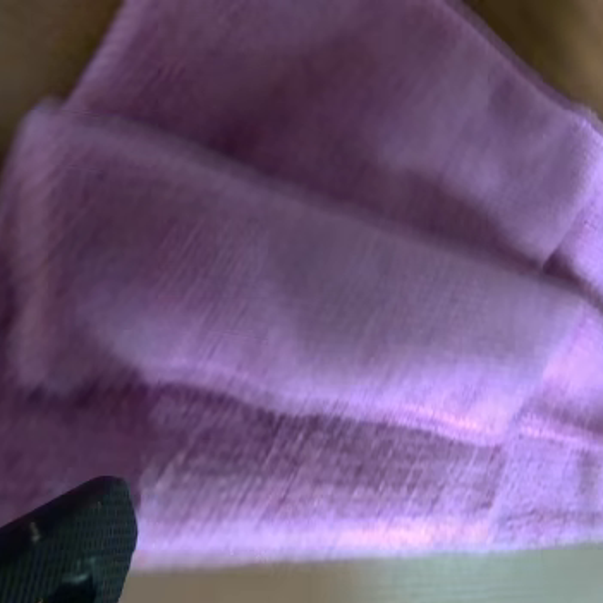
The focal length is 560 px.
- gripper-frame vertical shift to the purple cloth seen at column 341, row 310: 2 cm up.
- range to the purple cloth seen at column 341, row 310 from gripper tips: 4 cm.
